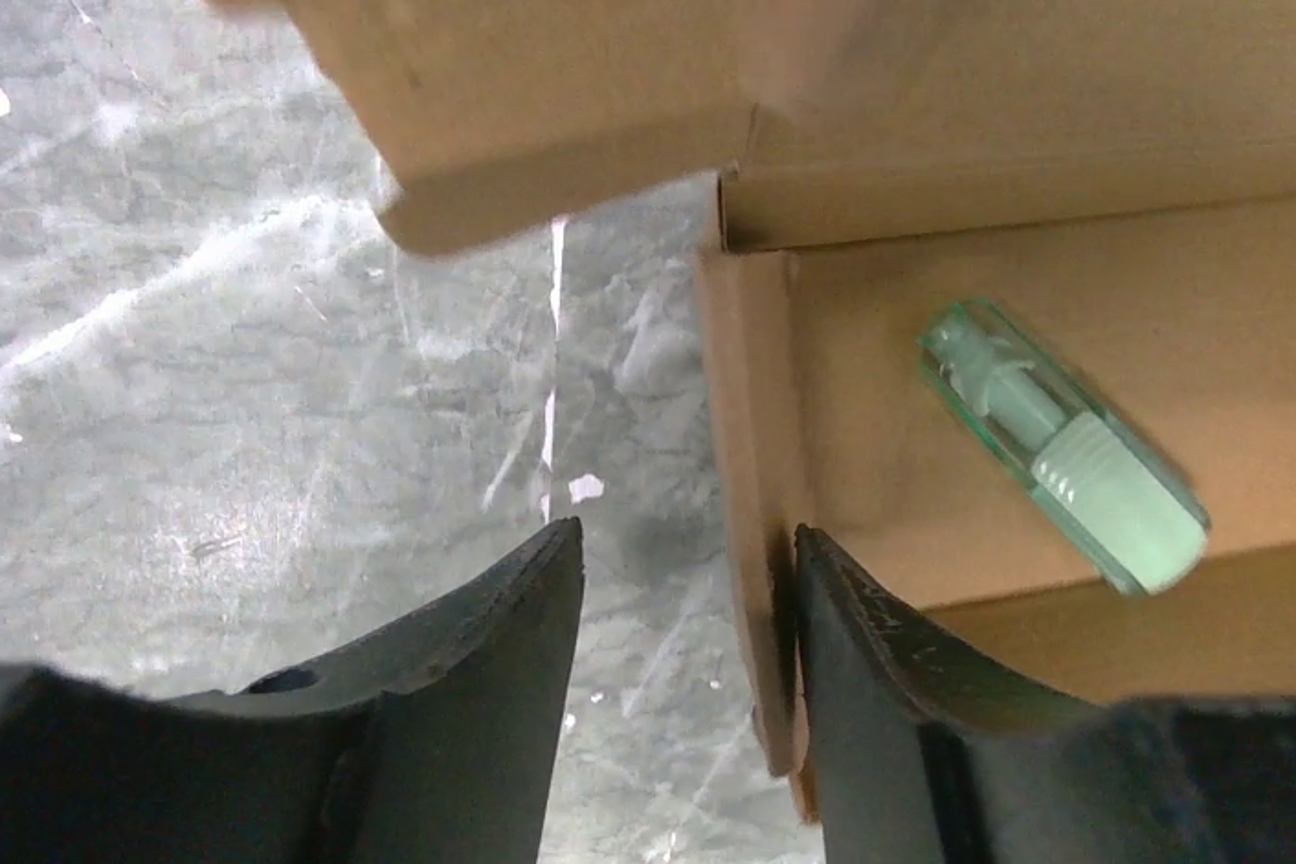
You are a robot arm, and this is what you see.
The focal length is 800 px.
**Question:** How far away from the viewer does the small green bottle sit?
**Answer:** 16.8 centimetres

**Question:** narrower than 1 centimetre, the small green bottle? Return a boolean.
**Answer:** false

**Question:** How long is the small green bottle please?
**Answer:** 7.6 centimetres

